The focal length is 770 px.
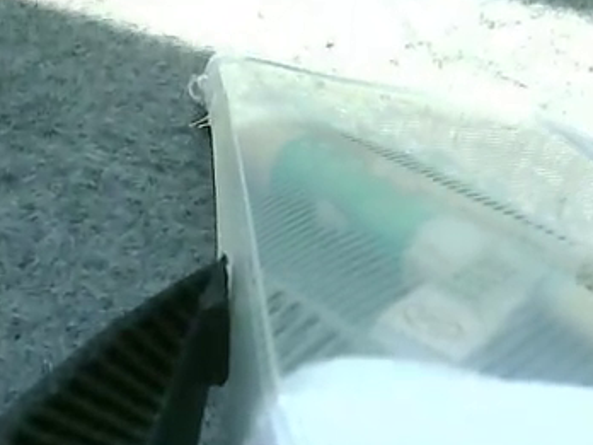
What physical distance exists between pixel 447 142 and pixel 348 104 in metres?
0.04

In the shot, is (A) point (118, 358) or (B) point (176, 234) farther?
(B) point (176, 234)

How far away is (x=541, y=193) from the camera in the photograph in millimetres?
263

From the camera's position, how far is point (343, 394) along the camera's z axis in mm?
107

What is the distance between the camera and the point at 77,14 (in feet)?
0.93

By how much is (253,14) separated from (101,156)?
7.8cm

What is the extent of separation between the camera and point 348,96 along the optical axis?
10.80 inches

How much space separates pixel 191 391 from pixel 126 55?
0.636 feet

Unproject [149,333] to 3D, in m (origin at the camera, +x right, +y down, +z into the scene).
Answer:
(-0.022, 0.017, 0.118)

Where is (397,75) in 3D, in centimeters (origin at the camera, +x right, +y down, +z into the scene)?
(3.8, -5.4, 28.5)

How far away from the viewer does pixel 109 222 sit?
26.9 cm

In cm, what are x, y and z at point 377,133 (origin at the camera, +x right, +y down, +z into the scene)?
(2.7, -3.0, 26.1)

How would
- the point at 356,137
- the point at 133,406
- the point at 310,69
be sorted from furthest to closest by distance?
the point at 310,69, the point at 356,137, the point at 133,406

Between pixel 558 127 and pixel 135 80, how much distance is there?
154 mm

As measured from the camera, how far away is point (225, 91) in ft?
0.87

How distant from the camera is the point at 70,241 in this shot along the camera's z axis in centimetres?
26.7

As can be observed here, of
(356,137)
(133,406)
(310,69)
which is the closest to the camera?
(133,406)

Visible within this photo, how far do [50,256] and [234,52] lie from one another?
10.0cm

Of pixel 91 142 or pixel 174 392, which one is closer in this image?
pixel 174 392

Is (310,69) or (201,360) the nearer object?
(201,360)

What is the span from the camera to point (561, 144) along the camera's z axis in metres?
0.27

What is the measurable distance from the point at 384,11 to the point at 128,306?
144 mm

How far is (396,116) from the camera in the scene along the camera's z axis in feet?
0.88
